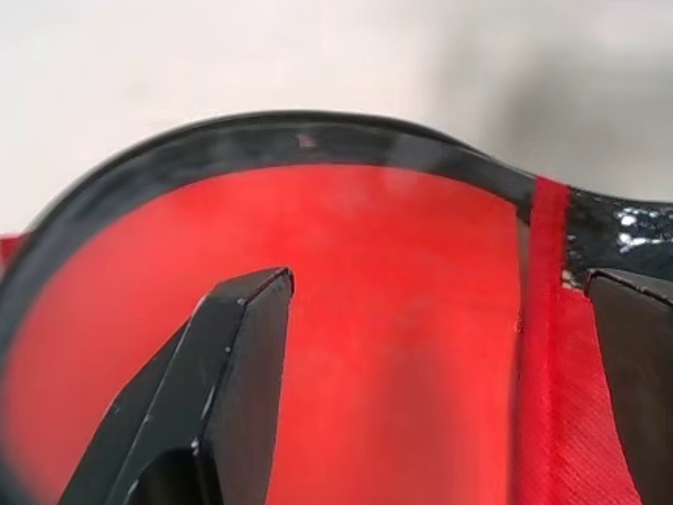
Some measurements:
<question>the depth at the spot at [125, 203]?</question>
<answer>22.0 centimetres</answer>
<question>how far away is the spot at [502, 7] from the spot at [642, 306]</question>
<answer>29.5 centimetres</answer>
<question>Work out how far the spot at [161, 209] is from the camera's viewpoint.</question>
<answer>21.9 centimetres</answer>
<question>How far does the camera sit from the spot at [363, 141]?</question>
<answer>22.3 centimetres</answer>
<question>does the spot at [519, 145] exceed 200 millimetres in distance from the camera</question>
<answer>yes</answer>
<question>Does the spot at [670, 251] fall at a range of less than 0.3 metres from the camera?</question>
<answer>yes</answer>
